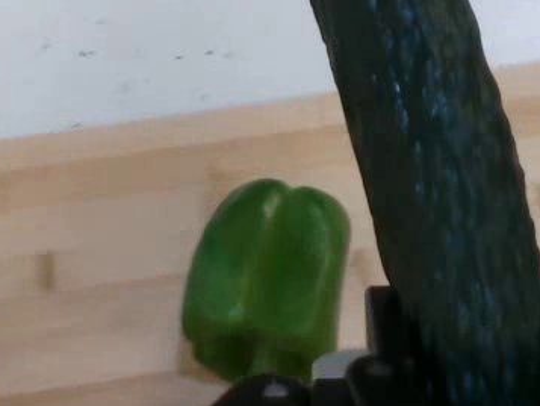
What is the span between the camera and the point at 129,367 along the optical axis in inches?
16.93

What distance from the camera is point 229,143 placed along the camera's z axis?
0.481 m

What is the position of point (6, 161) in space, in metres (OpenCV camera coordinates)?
(-0.138, -0.022, 0.489)

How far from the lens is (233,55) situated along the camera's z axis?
52.6 cm

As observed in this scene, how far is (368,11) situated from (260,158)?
31.8cm

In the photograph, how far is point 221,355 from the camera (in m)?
0.394

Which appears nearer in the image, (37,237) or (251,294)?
(251,294)

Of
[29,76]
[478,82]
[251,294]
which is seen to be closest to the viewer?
[478,82]

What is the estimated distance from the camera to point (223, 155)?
0.478 meters

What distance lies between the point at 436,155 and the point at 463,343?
3.2 centimetres

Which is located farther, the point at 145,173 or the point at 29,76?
the point at 29,76

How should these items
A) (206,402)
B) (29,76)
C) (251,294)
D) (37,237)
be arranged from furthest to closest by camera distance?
1. (29,76)
2. (37,237)
3. (206,402)
4. (251,294)

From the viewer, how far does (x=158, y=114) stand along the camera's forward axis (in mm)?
511

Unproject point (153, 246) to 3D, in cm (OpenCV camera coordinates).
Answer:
(-5.8, 2.1, 45.7)

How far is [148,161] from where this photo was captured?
48.1cm

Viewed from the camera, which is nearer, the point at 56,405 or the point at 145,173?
the point at 56,405

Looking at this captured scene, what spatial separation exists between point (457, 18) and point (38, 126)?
1.282 ft

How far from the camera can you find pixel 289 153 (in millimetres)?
475

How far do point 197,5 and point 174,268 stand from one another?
7.00 inches

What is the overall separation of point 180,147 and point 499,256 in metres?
0.342

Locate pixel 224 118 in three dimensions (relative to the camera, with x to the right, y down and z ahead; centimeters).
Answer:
(-2.4, -4.5, 48.9)

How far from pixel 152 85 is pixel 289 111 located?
0.283 ft

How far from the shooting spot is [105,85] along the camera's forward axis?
523 mm
